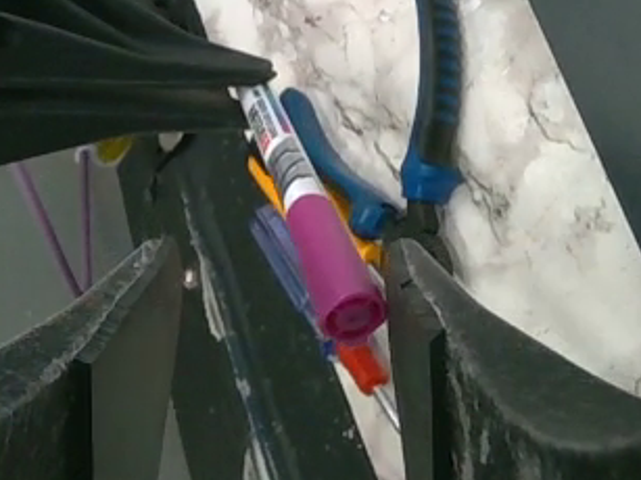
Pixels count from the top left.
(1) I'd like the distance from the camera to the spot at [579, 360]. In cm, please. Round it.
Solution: It's 29 cm away.
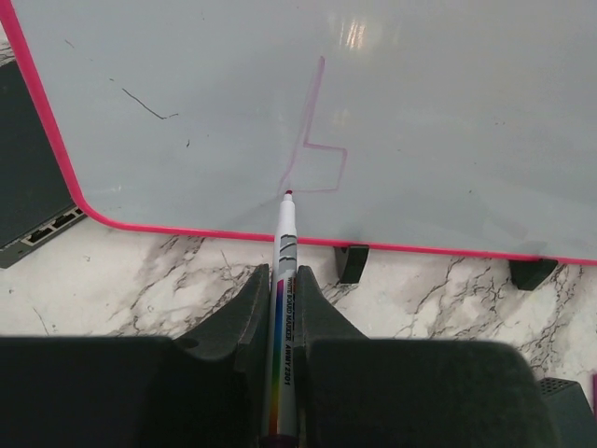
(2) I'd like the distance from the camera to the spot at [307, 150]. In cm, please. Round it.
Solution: It's 18 cm away.
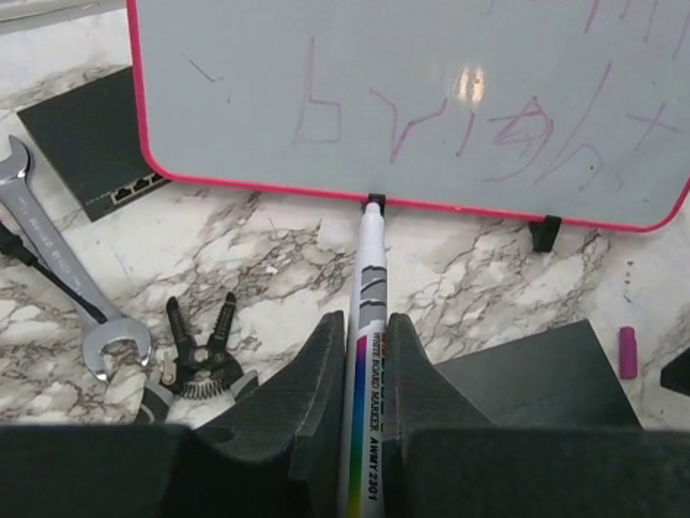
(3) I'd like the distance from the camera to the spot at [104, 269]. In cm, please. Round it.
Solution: It's 42 cm away.
